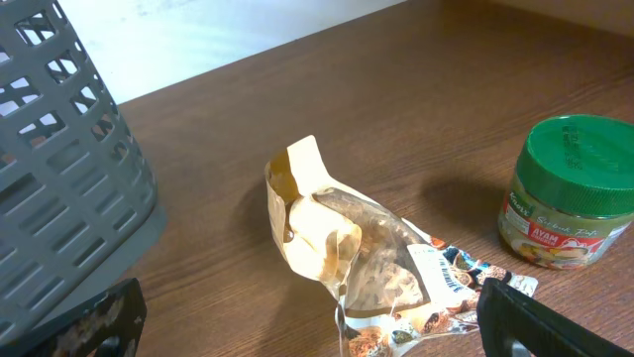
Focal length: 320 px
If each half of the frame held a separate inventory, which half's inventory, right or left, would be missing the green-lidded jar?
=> left
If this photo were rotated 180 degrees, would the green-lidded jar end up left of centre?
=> yes
